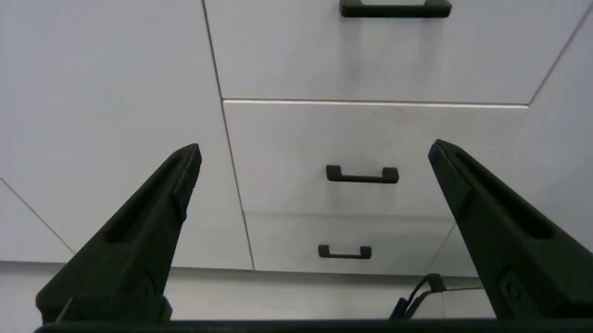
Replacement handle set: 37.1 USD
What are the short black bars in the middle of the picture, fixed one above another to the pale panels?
They are drawer handles.
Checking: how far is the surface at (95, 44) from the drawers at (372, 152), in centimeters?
Around 33.9 cm, point to point.
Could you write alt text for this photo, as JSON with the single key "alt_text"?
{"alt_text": "White drawers with black handles, viewed between two black gripper fingers"}
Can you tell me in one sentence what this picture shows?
A stack of plain white drawers with black handles is seen between the two dark fingers of a gripper.
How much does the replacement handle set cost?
The replacement handle set costs 37.1 USD.
